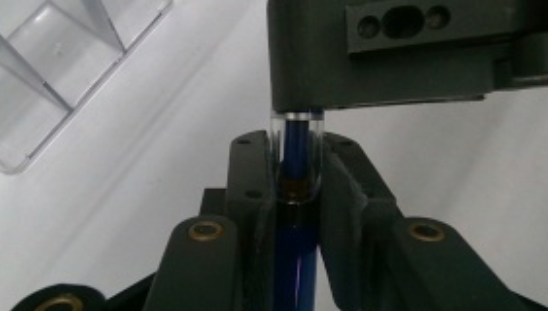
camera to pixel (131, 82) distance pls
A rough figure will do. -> 0.22 m
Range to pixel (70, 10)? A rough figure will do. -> 0.17 m
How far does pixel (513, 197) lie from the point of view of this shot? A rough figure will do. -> 0.21 m
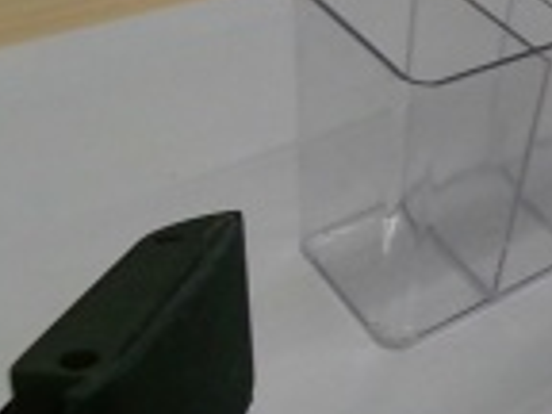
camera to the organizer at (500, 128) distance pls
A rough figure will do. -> 0.22 m
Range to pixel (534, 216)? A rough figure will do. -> 0.25 m
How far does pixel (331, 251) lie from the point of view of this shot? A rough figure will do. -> 0.27 m
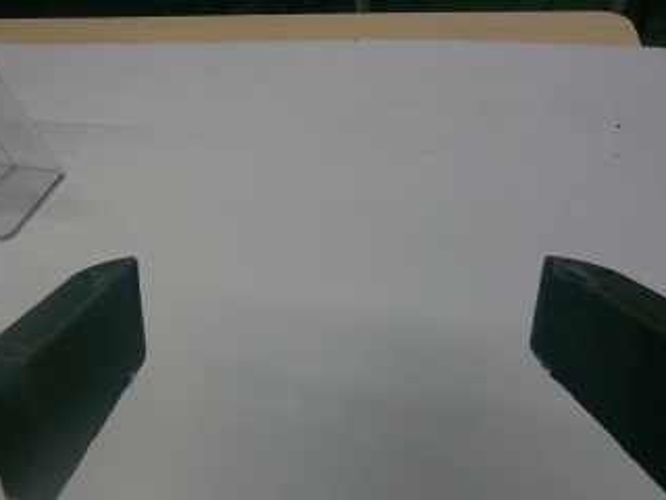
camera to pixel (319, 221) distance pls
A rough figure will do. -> 0.23 m
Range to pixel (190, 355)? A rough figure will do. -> 0.18 m
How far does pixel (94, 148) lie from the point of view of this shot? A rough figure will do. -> 0.28 m
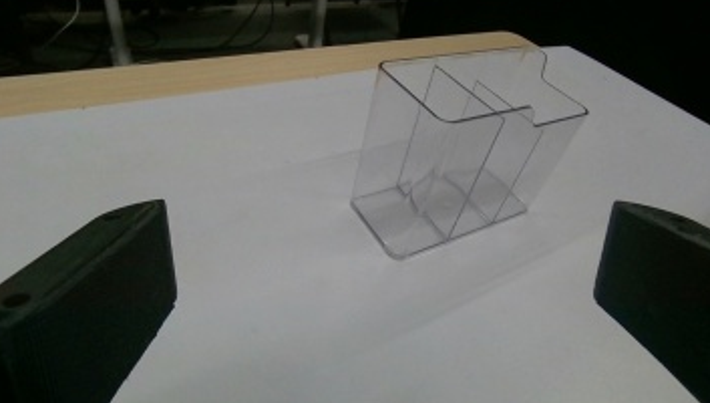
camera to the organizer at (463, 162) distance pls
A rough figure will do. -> 0.23 m
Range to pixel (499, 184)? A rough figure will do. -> 0.27 m
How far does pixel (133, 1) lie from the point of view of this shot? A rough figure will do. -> 1.79 m
